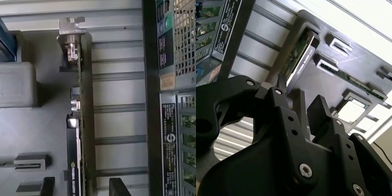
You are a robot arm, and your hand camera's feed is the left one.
depth to the grey parts tray at x=34, y=131: 0.284 meters.
the surface at x=24, y=63 depth estimate: 0.151 meters.
the gpu at x=79, y=138 or the surface at x=122, y=193 farther away: The gpu at x=79, y=138.
depth to the surface at x=1, y=171: 0.277 meters.
the surface at x=7, y=142 camera distance: 0.279 meters.
direct distance the surface at x=183, y=190–the gpu at x=79, y=138: 0.148 meters.
